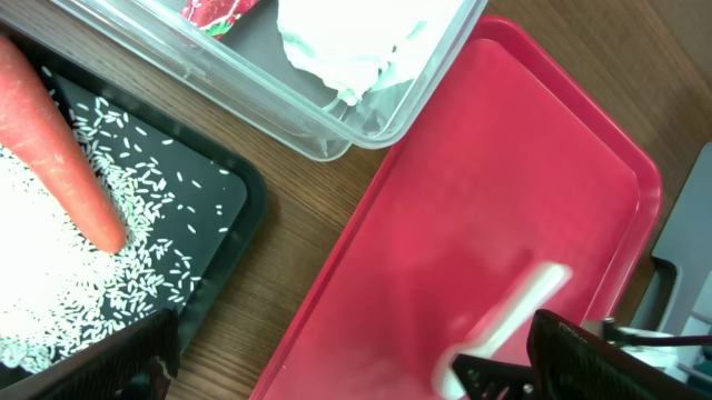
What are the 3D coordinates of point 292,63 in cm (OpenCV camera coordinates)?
(-4.5, -9.6, 25.0)

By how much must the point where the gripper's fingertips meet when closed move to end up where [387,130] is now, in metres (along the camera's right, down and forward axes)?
(0.016, -0.068, 0.079)

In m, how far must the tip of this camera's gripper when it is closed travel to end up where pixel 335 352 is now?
0.207

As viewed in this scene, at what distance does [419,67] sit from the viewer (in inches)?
7.26

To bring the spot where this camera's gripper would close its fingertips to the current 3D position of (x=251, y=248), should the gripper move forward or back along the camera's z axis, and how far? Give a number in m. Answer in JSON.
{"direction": "forward", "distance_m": 0.163}

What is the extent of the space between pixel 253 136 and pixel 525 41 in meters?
0.241

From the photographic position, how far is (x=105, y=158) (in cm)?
22.2

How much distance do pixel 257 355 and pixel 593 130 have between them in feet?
1.217

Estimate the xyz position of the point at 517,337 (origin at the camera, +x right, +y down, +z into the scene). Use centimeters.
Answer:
(15.5, 13.1, 34.4)

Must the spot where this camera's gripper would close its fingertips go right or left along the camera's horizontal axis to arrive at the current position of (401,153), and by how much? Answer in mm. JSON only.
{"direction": "right", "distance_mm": 37}

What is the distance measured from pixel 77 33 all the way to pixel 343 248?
0.218 meters

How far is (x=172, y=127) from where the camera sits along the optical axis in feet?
0.753

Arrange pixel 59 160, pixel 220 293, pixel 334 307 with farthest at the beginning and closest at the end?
pixel 334 307
pixel 220 293
pixel 59 160

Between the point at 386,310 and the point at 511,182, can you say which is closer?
the point at 386,310

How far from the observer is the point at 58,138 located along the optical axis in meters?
0.194

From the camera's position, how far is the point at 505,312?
0.334 m

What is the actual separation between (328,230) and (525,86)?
0.726ft

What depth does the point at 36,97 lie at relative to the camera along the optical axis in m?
0.187

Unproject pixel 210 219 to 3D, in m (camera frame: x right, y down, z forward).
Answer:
(-0.099, 0.012, 0.245)

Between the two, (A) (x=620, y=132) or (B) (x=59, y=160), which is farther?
(A) (x=620, y=132)

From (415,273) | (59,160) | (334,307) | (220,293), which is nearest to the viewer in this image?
(59,160)

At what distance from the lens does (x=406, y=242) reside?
0.297m

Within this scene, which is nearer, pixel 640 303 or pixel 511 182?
pixel 511 182

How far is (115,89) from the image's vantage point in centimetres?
21.0

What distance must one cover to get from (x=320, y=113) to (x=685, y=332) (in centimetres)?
42.0

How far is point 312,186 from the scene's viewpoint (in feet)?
0.883

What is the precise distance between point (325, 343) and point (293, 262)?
2.75 inches
